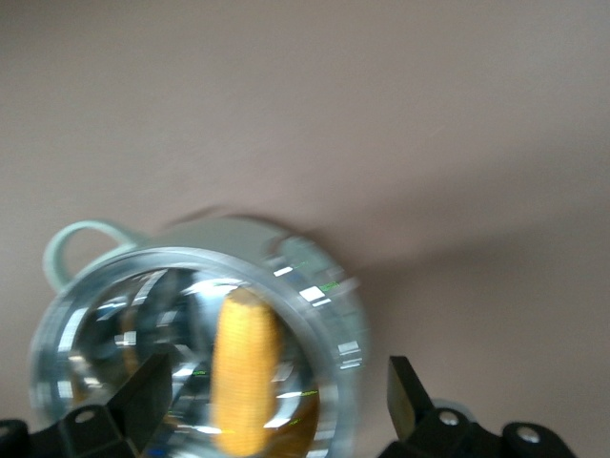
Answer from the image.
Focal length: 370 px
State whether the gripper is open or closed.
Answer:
open
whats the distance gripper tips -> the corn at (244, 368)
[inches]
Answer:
4.6 inches from the fingertips.
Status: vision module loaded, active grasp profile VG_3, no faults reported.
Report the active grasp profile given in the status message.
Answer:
The active grasp profile is VG_3.
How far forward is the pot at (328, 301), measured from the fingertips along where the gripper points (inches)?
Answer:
Approx. 4.3 inches.
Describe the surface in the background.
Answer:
a plain, greyish-beige surface
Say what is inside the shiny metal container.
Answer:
a yellow corn cob
